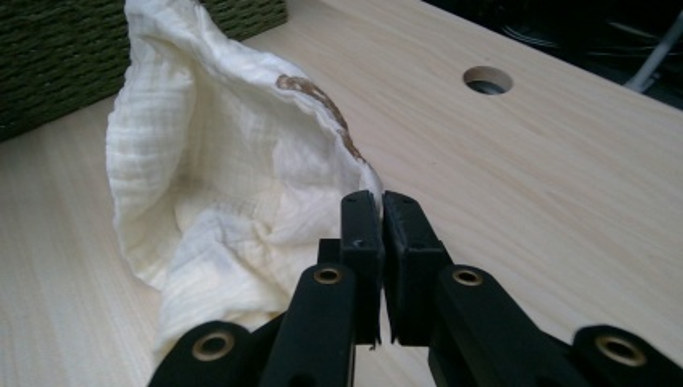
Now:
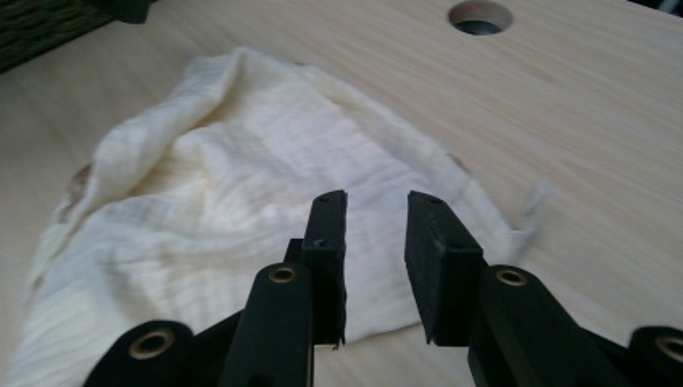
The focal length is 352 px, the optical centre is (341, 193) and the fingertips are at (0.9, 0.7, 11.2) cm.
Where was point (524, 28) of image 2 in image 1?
[521, 91]
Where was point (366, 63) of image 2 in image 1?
[400, 110]
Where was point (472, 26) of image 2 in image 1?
[481, 85]
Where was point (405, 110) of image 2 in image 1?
[430, 147]
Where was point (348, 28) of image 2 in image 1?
[386, 81]
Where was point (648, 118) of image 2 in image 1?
[608, 165]
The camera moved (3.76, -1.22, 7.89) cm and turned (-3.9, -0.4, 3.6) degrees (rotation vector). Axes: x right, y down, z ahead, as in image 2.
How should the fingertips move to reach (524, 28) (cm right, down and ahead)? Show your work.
In image 1: (521, 91)
Lens distortion: small, but there's too little parallax to triangulate reliably
Depth by eye ≈ 26.0 cm
Right of the camera ≈ 13.7 cm
Down from the camera ≈ -12.3 cm
Offset = (right, down, depth) - fingertips = (13.7, -12.3, 26.0) - (0.9, 0.7, 11.2) = (12.8, -13.0, 14.8) cm
Between the fingers? no
